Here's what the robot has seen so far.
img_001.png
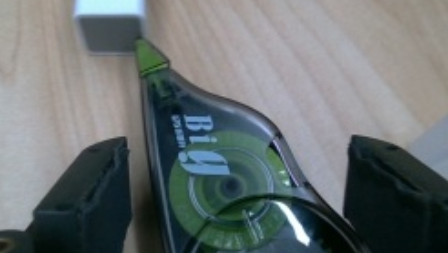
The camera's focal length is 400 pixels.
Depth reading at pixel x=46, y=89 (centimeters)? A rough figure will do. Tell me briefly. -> Close to 12cm.
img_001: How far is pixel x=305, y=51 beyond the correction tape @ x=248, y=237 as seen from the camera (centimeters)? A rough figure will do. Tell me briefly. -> I'd say 4cm.
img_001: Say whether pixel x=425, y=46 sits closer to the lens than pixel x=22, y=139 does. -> No.
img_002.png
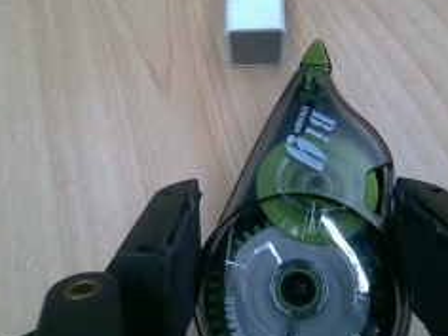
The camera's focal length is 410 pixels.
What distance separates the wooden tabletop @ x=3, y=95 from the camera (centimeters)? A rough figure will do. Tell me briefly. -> 15cm or so.
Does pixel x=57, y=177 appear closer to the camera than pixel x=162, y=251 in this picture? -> No.
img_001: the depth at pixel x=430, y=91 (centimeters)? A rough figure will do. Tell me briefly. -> 14cm from the camera.
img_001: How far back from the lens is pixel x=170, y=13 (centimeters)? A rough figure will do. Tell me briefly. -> Estimated at 13cm.
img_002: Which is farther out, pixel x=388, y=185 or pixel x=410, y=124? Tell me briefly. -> The more distant is pixel x=410, y=124.
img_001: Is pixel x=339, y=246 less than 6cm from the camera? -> No.
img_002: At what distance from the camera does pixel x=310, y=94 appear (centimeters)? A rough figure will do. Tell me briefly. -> Around 9cm.
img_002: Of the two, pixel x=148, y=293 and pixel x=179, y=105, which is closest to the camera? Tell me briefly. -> Pixel x=148, y=293 is closer to the camera.
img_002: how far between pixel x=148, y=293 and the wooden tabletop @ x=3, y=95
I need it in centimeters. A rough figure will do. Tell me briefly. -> My estimate is 11cm.
